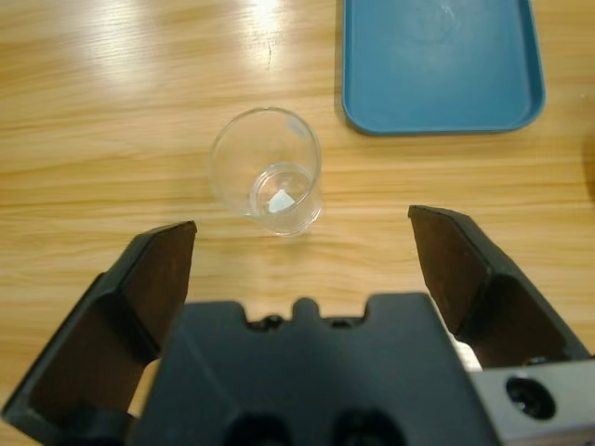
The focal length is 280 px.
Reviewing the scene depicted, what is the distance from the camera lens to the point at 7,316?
0.901 ft

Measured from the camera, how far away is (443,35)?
9.99 inches

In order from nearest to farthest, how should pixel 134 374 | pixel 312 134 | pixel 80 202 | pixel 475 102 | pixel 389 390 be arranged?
1. pixel 389 390
2. pixel 134 374
3. pixel 312 134
4. pixel 475 102
5. pixel 80 202

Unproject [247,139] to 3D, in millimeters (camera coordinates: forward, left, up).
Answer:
(201, 41, 74)

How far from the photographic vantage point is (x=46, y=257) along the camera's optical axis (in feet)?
0.911

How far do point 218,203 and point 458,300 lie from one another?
0.733 ft

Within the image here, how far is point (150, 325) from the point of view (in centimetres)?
8.3

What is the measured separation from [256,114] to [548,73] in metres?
0.265

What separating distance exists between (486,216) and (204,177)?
0.832 ft

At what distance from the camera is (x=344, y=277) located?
237 mm

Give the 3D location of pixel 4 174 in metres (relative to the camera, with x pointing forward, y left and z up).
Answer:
(0.300, 0.338, 0.075)

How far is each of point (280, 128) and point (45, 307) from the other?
29.1cm

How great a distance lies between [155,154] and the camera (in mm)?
277

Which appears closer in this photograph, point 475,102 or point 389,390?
point 389,390

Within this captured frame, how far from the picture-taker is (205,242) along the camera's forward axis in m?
0.258

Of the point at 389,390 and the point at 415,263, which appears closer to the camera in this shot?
the point at 389,390

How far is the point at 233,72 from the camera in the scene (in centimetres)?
27.8

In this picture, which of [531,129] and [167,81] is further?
[167,81]

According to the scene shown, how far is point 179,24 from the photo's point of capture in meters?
0.294

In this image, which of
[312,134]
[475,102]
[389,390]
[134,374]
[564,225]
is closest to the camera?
[389,390]

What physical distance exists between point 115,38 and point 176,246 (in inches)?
13.62

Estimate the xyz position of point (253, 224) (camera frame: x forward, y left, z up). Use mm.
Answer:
(254, 46, 15)

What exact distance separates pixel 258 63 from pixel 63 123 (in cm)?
22.5
